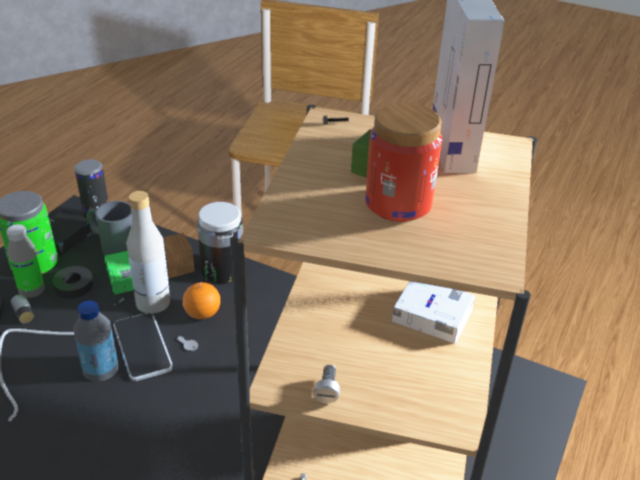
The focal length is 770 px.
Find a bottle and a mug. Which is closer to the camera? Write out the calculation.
Bottle: pixel (95, 343), depth: about 118.5 cm
Mug: pixel (112, 230), depth: about 143.3 cm
Depths: 118.5 < 143.3
Closer: bottle
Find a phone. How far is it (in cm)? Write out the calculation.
Location: (142, 346)
Edge pixels: (122, 352), (162, 339)
Apparent size = sqrt((162 - 122)^2 + (352 - 339)^2) = 42 px
True size: about 6.8 cm
Distance from the camera = focal length * true size / apparent size = 770 * 6.8 / 42 = 124.7 cm
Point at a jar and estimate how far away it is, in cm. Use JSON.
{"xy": [33, 223], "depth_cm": 136.4}
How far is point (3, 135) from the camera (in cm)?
357.1
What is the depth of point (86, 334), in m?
1.176
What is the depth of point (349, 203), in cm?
81.2
